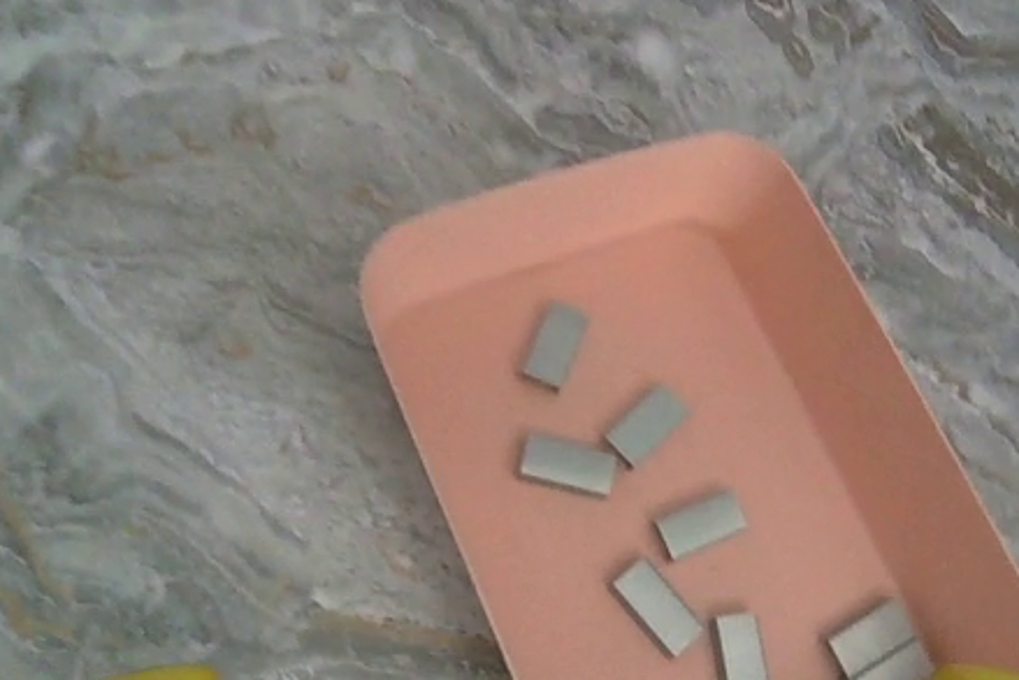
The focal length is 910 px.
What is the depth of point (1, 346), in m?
0.244
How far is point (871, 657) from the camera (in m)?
0.264
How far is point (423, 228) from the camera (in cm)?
23.5
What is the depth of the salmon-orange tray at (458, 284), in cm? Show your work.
Real span ≈ 13.1 cm
Edge pixels: (487, 614), (930, 416)
Span in the image = √((930 - 487)² + (614 - 416)²) = 485 px
Depth = focal length · real span / span in the image = 910 · 13.1 / 485 = 24.6 cm
